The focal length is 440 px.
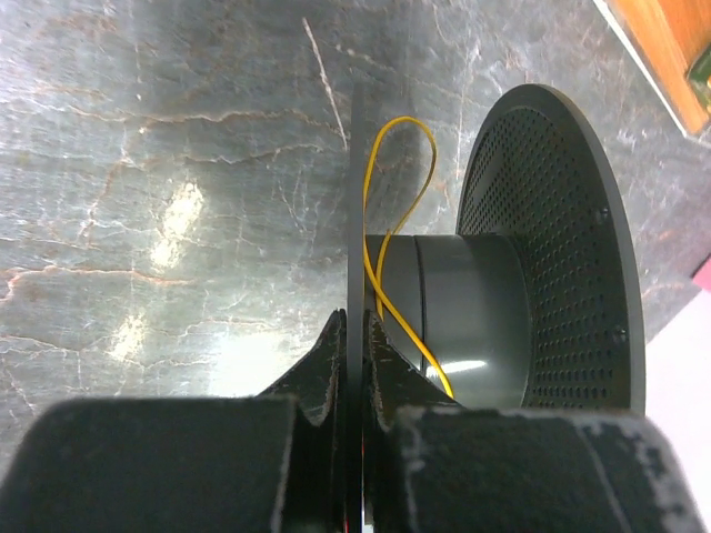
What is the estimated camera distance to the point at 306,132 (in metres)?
0.23

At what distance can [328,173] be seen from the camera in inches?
9.72

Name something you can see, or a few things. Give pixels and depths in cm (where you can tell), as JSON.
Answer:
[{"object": "yellow cable", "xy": [384, 243]}, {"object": "grey hub", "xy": [472, 322], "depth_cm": 15.9}]

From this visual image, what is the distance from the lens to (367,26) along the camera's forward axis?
20.8cm

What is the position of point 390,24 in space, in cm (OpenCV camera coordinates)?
(1.4, -11.9, 21.2)

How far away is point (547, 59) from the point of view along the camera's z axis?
268mm

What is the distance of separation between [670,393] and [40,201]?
0.87 metres

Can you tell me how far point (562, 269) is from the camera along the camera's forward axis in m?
0.13

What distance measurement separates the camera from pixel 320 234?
0.27m

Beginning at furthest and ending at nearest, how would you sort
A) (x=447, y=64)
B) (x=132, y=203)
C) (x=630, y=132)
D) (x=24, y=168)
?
(x=630, y=132)
(x=447, y=64)
(x=132, y=203)
(x=24, y=168)

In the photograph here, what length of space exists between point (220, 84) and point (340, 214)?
102mm

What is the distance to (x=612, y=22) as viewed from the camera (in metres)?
0.27

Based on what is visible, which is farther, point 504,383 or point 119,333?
point 119,333

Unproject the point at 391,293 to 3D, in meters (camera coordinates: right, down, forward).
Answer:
(0.011, 0.010, 0.163)

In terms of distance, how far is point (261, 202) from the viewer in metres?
0.24

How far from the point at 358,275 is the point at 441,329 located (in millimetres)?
71

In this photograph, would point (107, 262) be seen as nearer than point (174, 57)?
No

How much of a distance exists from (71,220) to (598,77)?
1.088 feet
